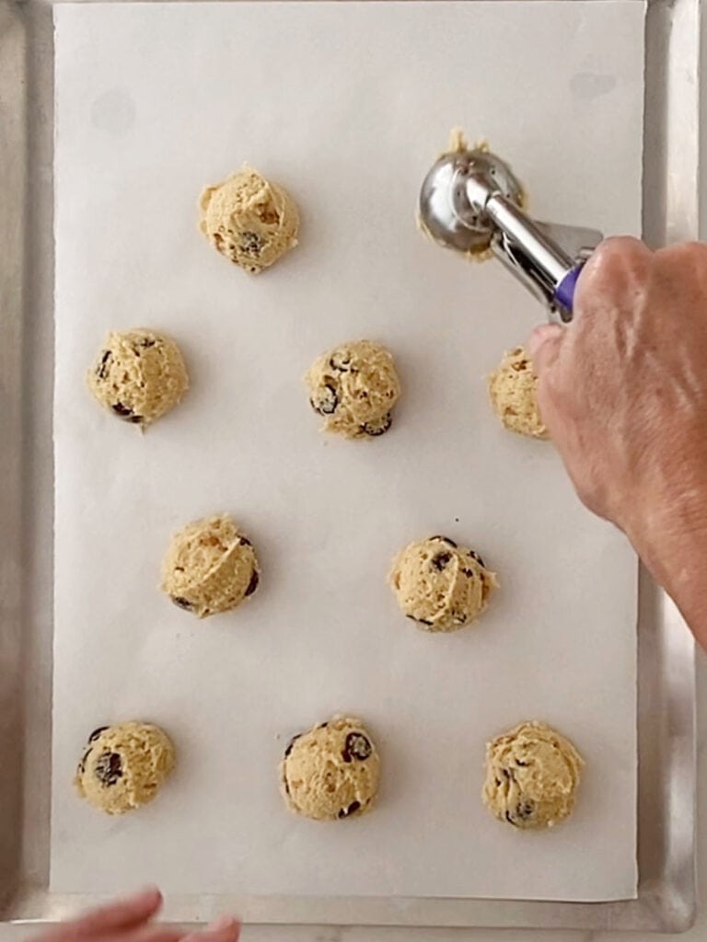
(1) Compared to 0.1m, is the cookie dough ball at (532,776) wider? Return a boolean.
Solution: false
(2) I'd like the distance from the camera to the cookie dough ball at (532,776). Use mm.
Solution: It's 793mm away.
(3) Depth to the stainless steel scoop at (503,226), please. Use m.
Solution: The depth is 0.760m.
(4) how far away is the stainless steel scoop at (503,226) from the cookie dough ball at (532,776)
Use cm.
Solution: I get 23.1cm.
